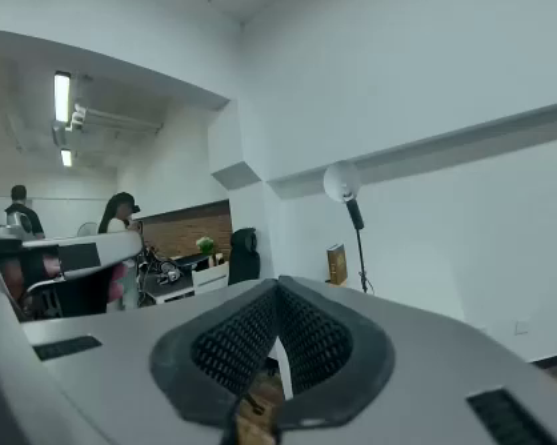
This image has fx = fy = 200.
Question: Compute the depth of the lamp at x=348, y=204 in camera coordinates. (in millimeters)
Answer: Its depth is about 776 millimeters.

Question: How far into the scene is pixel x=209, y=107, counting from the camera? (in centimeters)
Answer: It's 140 centimeters away.

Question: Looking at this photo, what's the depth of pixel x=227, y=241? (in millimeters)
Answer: 2023 millimeters from the camera.

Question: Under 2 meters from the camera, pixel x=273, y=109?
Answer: Yes

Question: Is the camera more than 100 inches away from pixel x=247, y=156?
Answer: No

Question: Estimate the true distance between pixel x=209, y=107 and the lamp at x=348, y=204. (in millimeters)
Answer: Just about 1344 millimeters.

